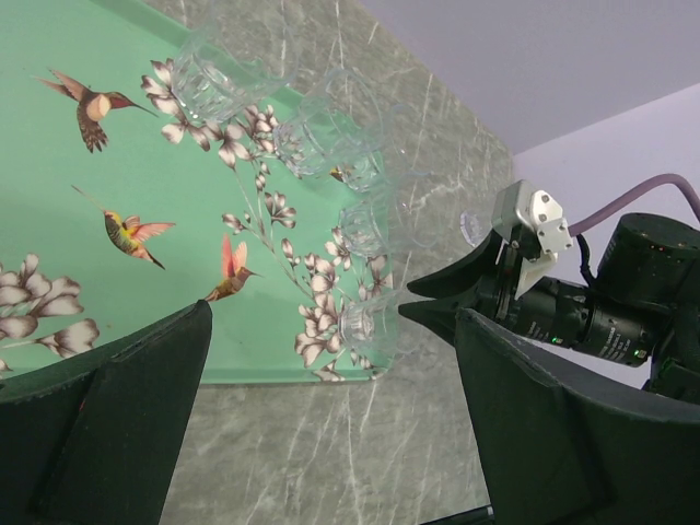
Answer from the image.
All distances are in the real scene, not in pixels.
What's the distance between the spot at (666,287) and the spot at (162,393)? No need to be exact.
Roughly 34 centimeters

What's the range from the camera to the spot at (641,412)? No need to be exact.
Roughly 6 centimeters

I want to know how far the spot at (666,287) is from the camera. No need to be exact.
Roughly 30 centimeters

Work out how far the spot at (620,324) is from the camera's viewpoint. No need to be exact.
Roughly 33 centimeters

